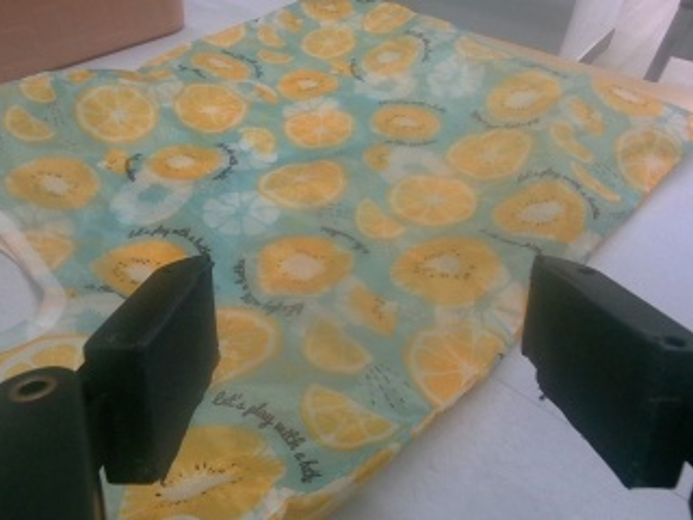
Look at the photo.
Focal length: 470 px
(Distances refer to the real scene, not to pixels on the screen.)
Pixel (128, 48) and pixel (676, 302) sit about forty-six centimetres from each other.
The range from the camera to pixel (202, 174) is twenty-eight centimetres.
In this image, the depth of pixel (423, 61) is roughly thirty-five centimetres.
